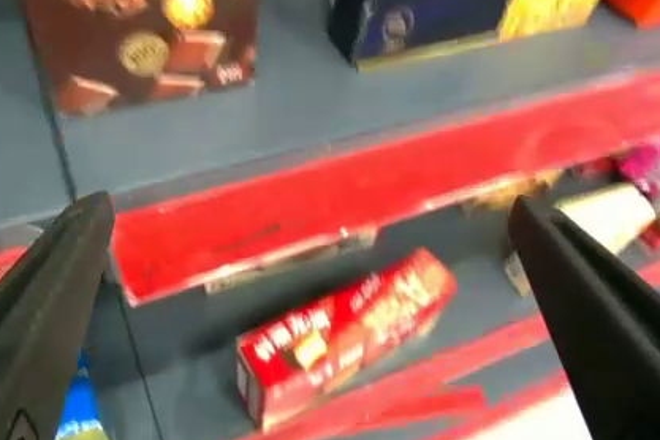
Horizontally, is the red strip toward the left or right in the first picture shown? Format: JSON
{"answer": "left"}
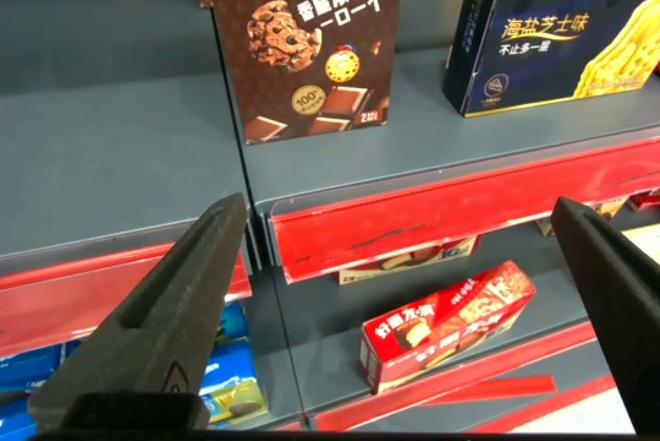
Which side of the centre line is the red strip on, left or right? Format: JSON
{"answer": "right"}
